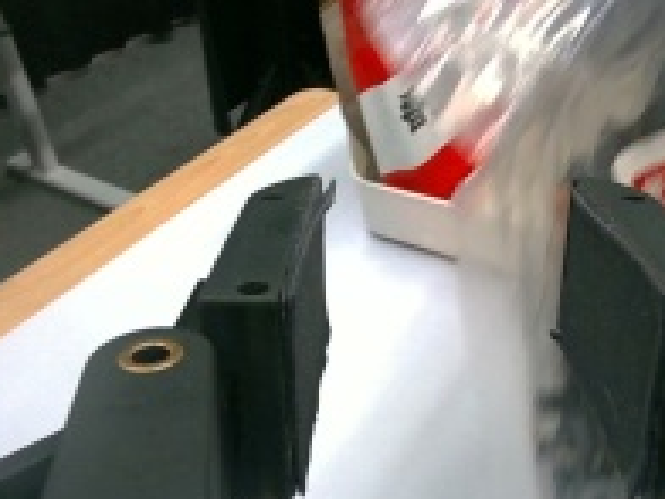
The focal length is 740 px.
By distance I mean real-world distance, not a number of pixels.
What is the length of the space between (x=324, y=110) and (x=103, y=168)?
1.429 m

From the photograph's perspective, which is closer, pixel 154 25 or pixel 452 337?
pixel 452 337

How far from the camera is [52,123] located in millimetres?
2262

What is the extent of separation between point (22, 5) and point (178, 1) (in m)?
0.611

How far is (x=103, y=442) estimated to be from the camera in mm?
65

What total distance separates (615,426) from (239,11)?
1572 mm

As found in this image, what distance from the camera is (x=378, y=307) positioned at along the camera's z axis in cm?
45.8

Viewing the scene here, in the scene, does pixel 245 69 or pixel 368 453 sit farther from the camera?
pixel 245 69

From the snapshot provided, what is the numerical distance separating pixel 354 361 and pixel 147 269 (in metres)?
0.173

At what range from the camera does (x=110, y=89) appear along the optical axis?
243.1 cm

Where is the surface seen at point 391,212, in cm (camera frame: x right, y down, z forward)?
(4.0, -2.4, 48.4)

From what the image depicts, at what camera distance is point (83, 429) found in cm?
6.7

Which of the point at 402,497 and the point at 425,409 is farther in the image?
the point at 425,409

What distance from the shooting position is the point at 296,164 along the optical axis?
61.4 centimetres

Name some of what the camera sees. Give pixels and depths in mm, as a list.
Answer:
- white tray (412, 215): 476 mm

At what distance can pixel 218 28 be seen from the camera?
5.106ft

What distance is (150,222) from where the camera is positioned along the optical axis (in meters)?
0.591

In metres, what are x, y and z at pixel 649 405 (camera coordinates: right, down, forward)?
(0.036, 0.018, 0.081)
